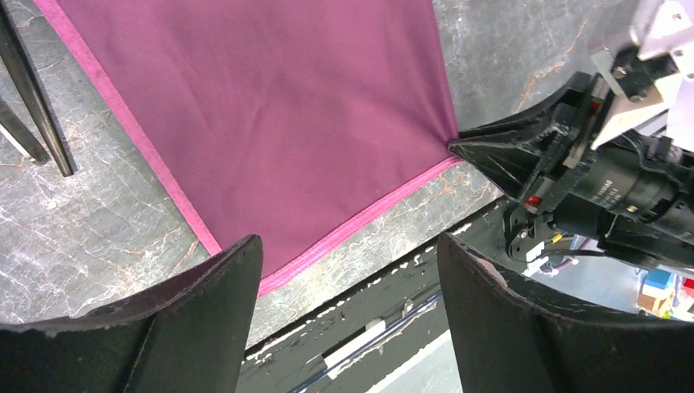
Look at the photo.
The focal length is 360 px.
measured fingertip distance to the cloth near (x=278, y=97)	0.146 meters
